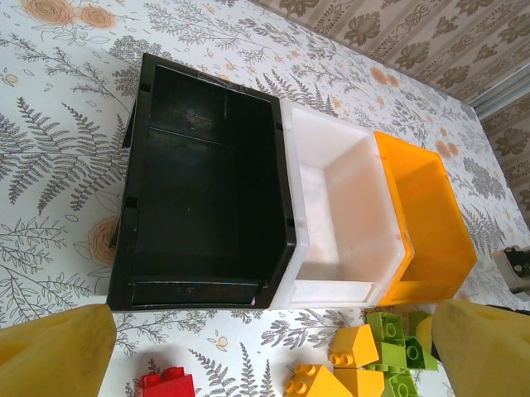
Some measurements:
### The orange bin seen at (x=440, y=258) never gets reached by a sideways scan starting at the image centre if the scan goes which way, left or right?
left

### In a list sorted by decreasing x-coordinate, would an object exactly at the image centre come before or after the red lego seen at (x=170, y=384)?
before

